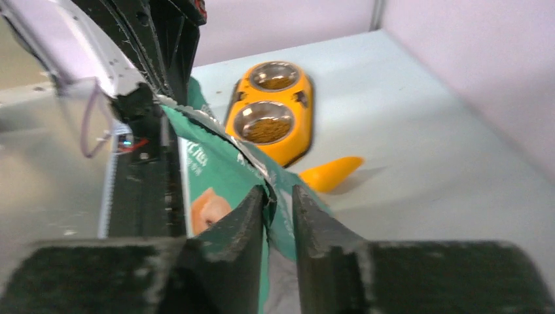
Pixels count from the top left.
To be level with the scoop at column 322, row 176, the gripper must still advance 22.2 cm.
With the gripper as reference, the scoop at column 322, row 176 sits to the right.
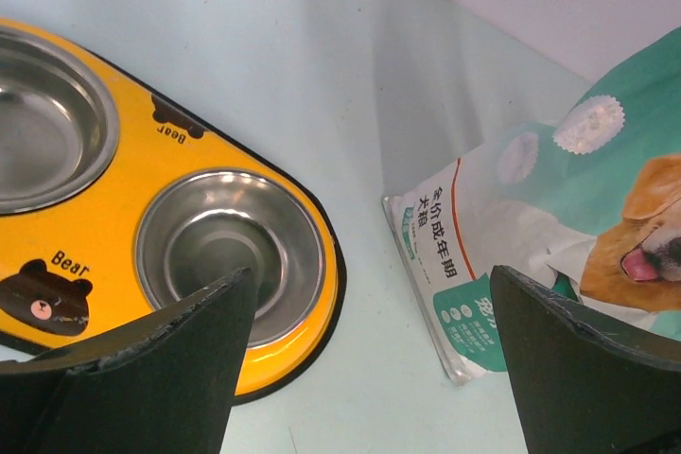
To be level with the bowl at column 46, row 128, the gripper must still advance 15.9 cm.
With the gripper as reference, the bowl at column 46, row 128 sits to the left.
